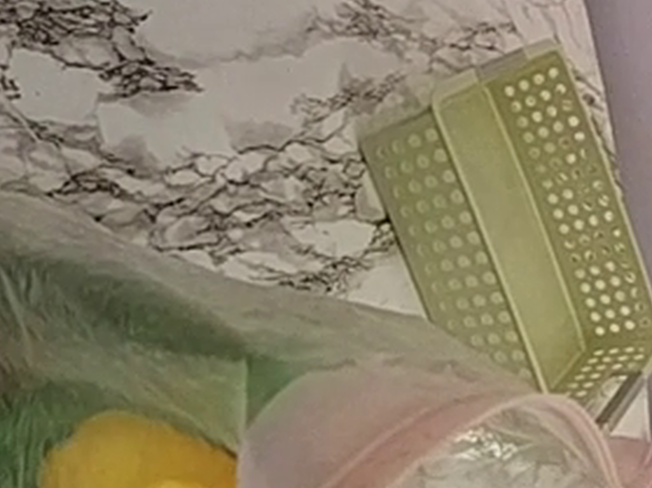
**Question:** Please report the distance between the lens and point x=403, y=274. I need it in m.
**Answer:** Close to 0.574 metres.

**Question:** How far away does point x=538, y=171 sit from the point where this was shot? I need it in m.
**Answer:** The depth is 0.689 metres.

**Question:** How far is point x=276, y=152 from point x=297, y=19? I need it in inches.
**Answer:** Straight line: 4.3 inches.

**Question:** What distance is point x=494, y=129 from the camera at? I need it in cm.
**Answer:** Looks like 68.5 centimetres.

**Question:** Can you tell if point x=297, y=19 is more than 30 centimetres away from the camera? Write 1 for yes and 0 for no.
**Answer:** 1

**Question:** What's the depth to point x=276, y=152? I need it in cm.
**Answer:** Maybe 51.3 centimetres.

